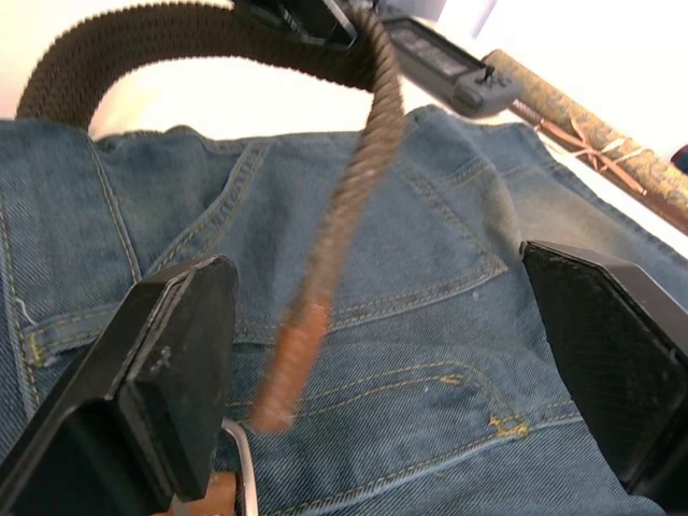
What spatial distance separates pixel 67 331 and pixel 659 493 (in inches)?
6.21

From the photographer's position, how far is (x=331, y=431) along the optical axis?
0.158 meters

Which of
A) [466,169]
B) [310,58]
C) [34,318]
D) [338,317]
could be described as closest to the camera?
[34,318]

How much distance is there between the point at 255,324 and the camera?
17.9 centimetres

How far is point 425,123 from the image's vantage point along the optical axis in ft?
1.136

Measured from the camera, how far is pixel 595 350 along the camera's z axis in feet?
0.240

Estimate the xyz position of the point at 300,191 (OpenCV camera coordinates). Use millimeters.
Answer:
(-27, -38, 256)

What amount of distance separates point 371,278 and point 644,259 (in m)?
0.252

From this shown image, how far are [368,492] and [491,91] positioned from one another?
1.377ft

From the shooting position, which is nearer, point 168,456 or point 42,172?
point 168,456

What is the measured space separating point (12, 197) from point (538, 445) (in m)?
0.236

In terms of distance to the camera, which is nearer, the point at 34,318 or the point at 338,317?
the point at 34,318

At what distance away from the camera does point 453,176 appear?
0.325 metres

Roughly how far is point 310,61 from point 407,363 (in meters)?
0.136

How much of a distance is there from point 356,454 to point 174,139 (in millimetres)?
179

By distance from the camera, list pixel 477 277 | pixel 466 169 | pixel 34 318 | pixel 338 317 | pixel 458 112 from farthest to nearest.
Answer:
pixel 458 112, pixel 466 169, pixel 477 277, pixel 338 317, pixel 34 318

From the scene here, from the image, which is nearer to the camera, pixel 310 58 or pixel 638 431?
pixel 638 431

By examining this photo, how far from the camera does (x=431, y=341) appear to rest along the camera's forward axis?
0.212 m

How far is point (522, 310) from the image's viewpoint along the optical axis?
24.9 cm

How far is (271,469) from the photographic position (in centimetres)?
14.0

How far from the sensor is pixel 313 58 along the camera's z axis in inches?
6.59

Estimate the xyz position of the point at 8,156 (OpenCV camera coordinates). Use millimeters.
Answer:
(-134, -39, 165)

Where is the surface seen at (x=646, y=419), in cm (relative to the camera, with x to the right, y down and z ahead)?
(4.5, 2.5, 6.2)
